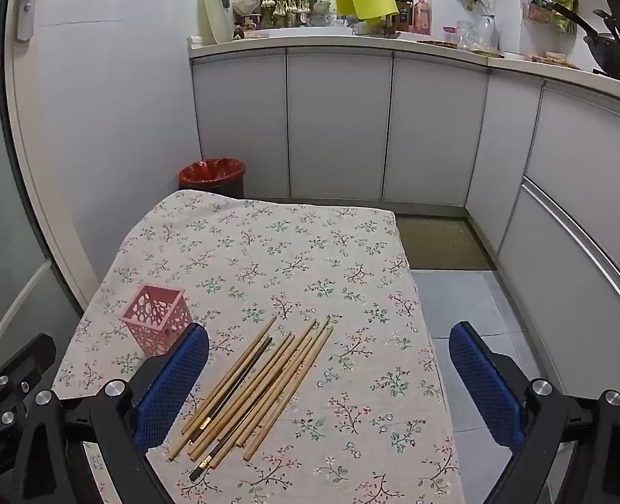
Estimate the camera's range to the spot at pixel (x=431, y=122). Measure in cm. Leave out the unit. 103.8
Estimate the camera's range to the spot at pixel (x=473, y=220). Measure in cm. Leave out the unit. 116.4
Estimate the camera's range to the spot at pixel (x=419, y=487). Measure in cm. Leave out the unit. 23.7
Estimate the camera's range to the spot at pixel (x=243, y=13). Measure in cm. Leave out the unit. 122.8
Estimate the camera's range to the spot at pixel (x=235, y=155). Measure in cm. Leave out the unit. 121.2
